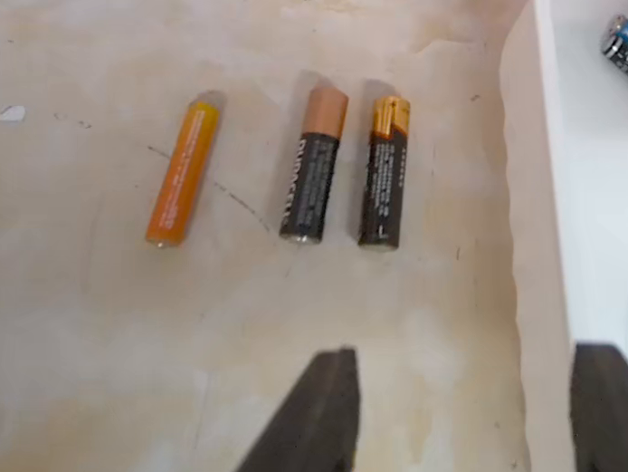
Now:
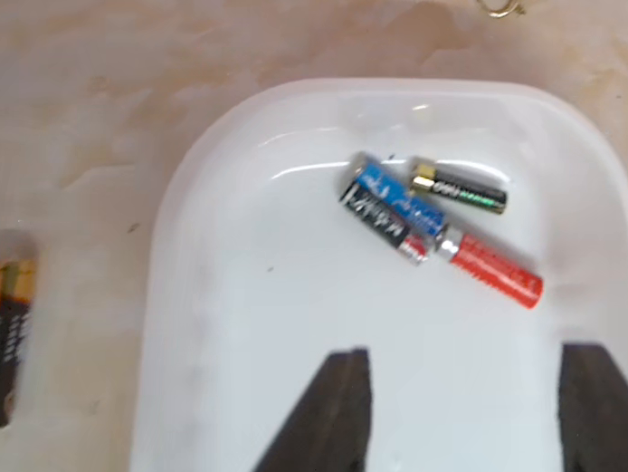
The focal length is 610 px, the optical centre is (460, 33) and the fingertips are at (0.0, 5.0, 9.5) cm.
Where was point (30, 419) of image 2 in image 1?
[406, 252]
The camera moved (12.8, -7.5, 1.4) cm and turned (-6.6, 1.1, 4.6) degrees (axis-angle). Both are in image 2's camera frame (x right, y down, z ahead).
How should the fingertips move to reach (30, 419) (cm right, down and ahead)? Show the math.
In image 1: (406, 252)
Lens distortion: small
Corrected for the turn = (406, 252) rotated by (6.6, -1.1, -4.6) degrees = (411, 180)
Shift in x = 411 − 30 = 381 px
Pixels from centre = 411 − 460 = -49 px
Depth = (focal length × move right − pixels from centre × move ahead) / shift = (610 × 12.8 − (-49) × 1.4) / 381 = (7808 − (-68.6)) / 381 = 7876.6 / 381 = 20.7 cm
Right of the camera ≈ -14.7 cm
Down from the camera ≈ 12.3 cm
Offset = (right, down, depth) − fingertips = (-14.7, 12.3, 20.7) − (0.0, 5.0, 9.5) = (-14.7, 7.3, 11.2) cm
Between the fingers? no
